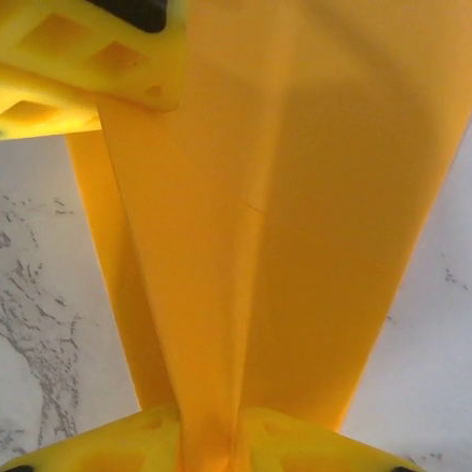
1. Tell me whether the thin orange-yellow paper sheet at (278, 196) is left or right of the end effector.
right
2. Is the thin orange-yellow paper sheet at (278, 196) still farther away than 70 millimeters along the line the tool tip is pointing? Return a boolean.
false
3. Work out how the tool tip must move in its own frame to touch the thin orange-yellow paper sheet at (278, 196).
15 millimeters right; 43 millimeters up; 30 millimeters forward
